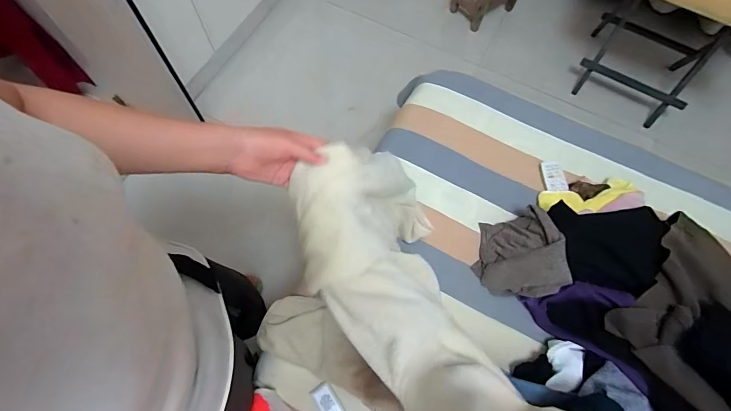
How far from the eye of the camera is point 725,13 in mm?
1155

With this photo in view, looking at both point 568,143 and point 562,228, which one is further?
point 568,143

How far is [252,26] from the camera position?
161.9 cm

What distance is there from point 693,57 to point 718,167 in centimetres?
48.8

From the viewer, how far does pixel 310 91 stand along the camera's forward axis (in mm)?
1613

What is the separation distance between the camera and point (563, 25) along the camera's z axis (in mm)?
1795

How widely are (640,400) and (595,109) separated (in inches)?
53.72

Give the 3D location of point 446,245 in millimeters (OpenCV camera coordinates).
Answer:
(183, 90, 873)

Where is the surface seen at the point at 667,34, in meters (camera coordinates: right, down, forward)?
(1.231, -0.699, 1.577)

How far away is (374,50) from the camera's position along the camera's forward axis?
170.8 centimetres

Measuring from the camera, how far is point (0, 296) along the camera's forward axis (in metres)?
0.178

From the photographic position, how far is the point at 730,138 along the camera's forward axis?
1.677 m

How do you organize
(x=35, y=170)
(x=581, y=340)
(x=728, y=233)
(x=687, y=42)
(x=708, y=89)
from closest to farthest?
1. (x=35, y=170)
2. (x=581, y=340)
3. (x=728, y=233)
4. (x=687, y=42)
5. (x=708, y=89)

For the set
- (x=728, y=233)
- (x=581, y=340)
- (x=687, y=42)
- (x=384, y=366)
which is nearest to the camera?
(x=384, y=366)

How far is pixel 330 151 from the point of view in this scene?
1.612 ft

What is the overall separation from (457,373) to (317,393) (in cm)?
43.0

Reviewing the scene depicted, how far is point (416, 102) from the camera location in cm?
102.6

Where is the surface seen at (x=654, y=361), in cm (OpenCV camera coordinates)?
(51.1, 27.6, 68.1)

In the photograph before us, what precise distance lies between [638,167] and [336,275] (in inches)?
34.71

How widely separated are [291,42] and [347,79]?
0.950 ft

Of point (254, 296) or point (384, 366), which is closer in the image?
point (384, 366)

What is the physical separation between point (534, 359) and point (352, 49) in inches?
55.41

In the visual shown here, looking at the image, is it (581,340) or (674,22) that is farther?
(674,22)
